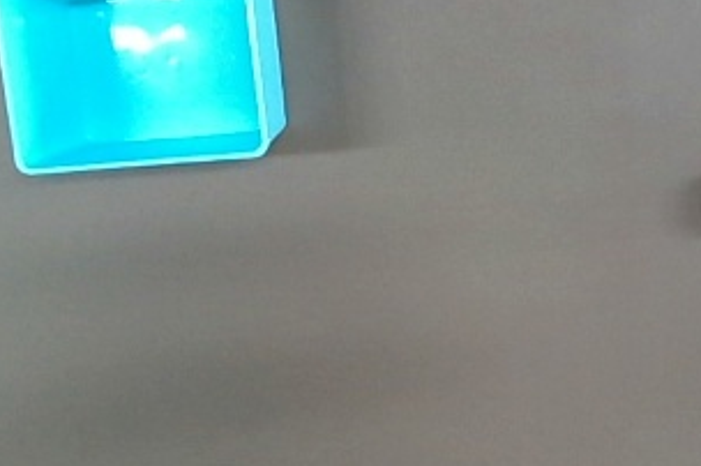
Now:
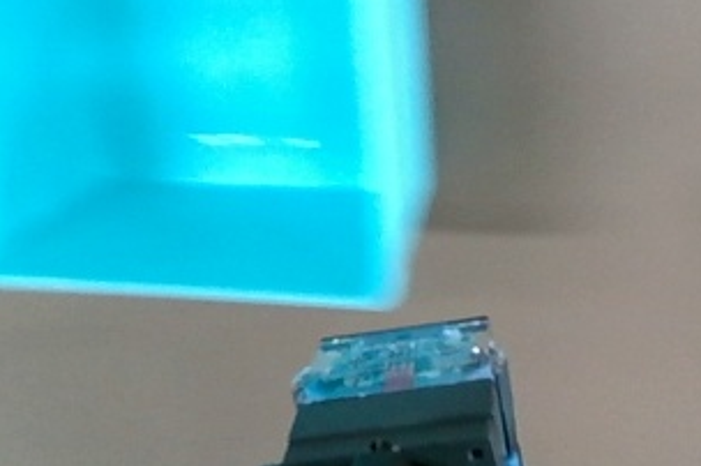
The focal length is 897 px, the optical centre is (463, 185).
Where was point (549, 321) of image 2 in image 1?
[361, 203]
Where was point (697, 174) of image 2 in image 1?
[431, 104]
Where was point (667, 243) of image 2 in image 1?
[421, 146]
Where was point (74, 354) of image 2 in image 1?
[65, 267]
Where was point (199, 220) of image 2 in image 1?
[154, 148]
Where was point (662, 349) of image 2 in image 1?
[427, 213]
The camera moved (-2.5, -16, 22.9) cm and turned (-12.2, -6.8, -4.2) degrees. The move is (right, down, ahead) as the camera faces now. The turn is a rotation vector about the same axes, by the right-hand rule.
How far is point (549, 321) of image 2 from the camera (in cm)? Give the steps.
In image 1: (361, 203)
Lens distortion: small
With the camera's turn undone = (361, 203) rotated by (12.2, 6.8, 4.2) degrees = (473, 7)
Shift in y = 7 - 321 = -314 px
Pixels from centre = 7 - 185 = -178 px
Depth = (focal length · move down - pixels from centre · move ahead) / shift = (897 · (-16) - (-178) · 22.9) / (-314) = (-14352 - (-4076.2)) / (-314) = -10275.8 / (-314) = 32.7 cm
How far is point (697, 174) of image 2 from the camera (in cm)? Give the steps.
In image 1: (431, 104)
Lens distortion: small
With the camera's turn undone = (431, 104) rotated by (12.2, 6.8, 4.2) degrees = (552, -94)
Shift in y = -94 - 174 = -268 px
Pixels from centre = -94 - 185 = -279 px
Depth = (focal length · move down - pixels from centre · move ahead) / shift = (897 · (-16) - (-279) · 22.9) / (-268) = (-14352 - (-6389.1)) / (-268) = -7962.9 / (-268) = 29.7 cm
